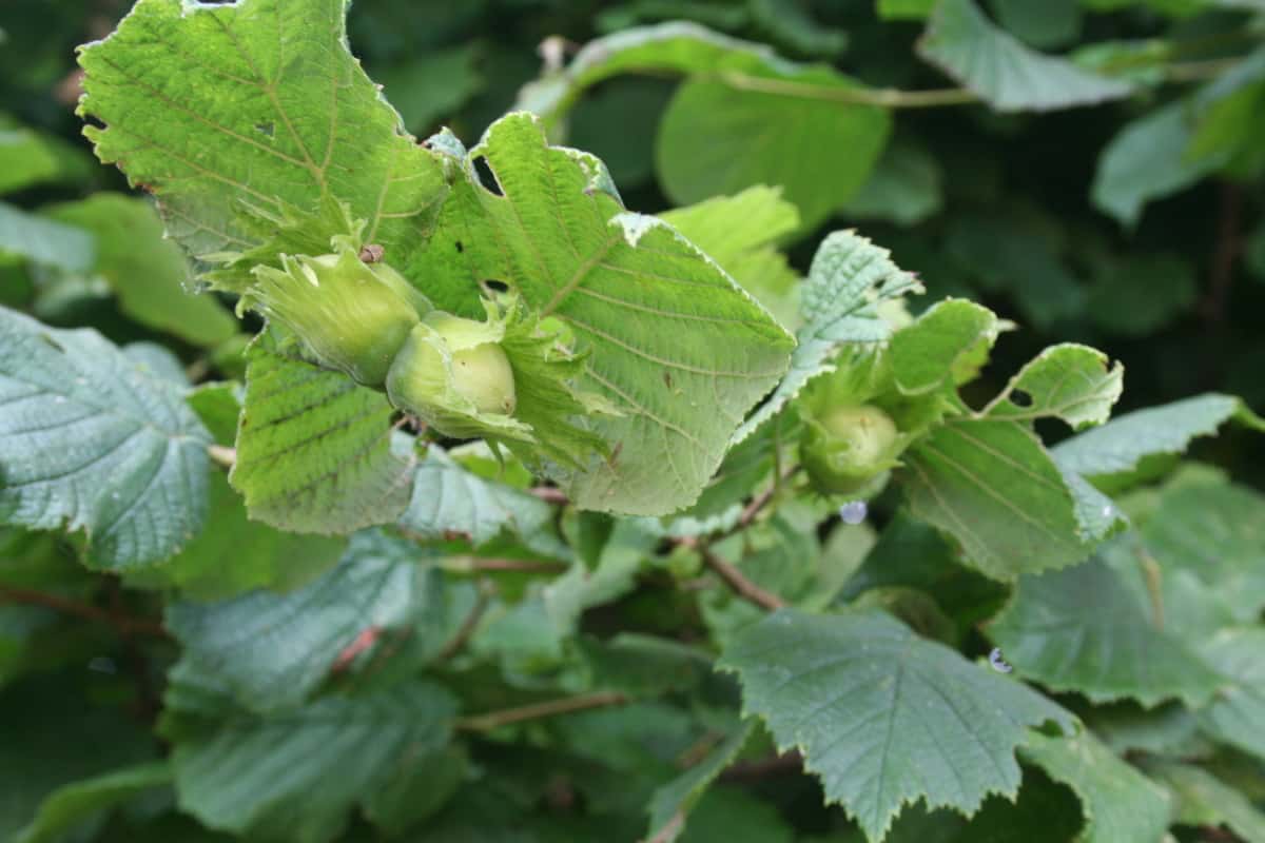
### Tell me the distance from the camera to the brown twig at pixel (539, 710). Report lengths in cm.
~38.1cm.

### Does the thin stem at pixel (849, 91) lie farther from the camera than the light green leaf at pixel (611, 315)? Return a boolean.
True

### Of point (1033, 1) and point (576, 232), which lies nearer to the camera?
Point (576, 232).

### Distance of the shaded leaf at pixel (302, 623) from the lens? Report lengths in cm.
~34.9cm.

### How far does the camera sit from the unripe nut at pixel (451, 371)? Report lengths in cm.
~23.4cm.

